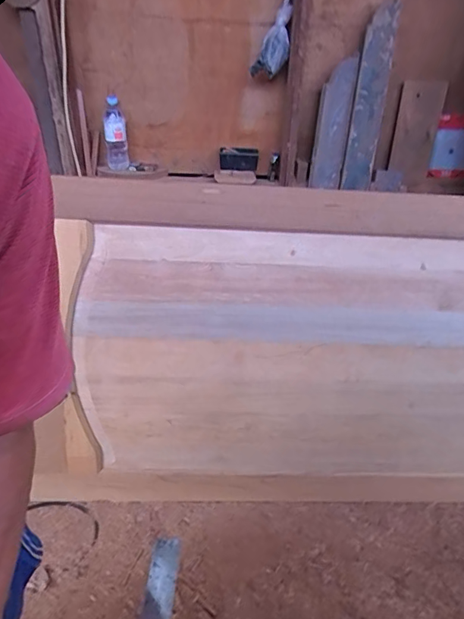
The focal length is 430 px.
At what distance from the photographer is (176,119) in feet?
4.633

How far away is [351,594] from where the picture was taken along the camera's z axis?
1.096 m

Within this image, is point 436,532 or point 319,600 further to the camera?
point 436,532

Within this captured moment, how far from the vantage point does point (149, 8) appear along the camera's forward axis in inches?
49.16

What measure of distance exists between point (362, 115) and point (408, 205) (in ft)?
1.441

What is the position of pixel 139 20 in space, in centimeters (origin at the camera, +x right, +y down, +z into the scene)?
(-27.3, -85.1, 126.5)

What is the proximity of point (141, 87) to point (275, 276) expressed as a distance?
78.8 centimetres

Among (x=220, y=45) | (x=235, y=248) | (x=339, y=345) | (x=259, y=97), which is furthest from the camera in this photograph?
(x=259, y=97)

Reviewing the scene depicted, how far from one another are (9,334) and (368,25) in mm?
1312

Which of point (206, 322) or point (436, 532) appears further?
point (436, 532)

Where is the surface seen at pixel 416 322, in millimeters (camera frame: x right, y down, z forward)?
(479, 33, 1116)

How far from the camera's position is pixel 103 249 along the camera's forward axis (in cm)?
100.4

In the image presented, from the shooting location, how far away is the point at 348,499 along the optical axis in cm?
128.2

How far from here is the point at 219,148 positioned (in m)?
1.452

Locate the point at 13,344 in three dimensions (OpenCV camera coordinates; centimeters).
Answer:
(-15.8, 2.6, 31.0)

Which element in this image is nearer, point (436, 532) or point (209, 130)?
point (436, 532)

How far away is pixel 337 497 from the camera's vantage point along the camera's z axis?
127.8cm

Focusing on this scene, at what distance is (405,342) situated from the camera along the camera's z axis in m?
1.142

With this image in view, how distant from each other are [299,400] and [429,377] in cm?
36.4

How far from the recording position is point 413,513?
4.158 feet

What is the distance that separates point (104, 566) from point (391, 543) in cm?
77.8

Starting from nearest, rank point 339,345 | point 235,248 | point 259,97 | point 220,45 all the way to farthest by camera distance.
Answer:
point 235,248, point 339,345, point 220,45, point 259,97

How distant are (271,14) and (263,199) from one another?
609 mm
